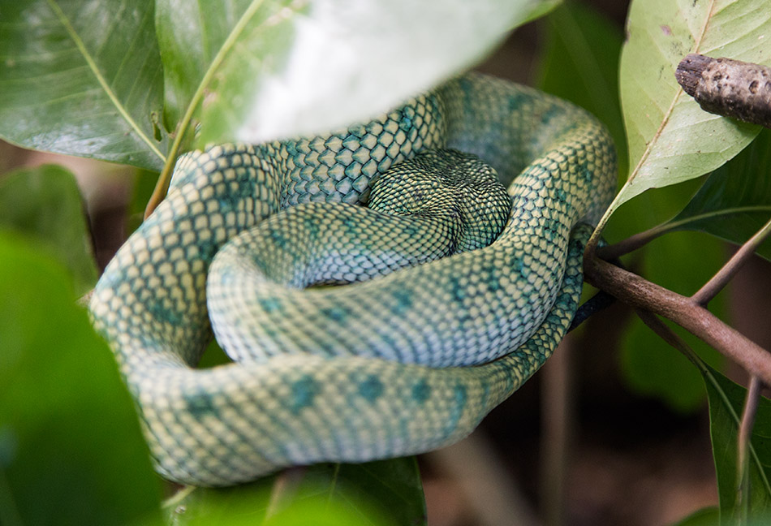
Operator: How far do you reckon the snake coil @ column 358, row 329 is from pixel column 50, row 325 (centimetres)? Leave out the unit.
Robot: 8.0
Operator: What distance separates pixel column 391, row 173 from pixel column 285, row 452 (centimetres)? Leave out the unit.
Robot: 11.6
Operator: Estimate how far from the lens the snake coil is. Use centimetres. Leave out the unit.
Robot: 24.0
Operator: Is pixel column 365, row 62 or pixel column 391, row 173 the nearer one?
Robot: pixel column 365, row 62
Operator: Ranking pixel column 285, row 452 and pixel column 50, row 325 by distance from the camera, which comes out farther?
Robot: pixel column 285, row 452
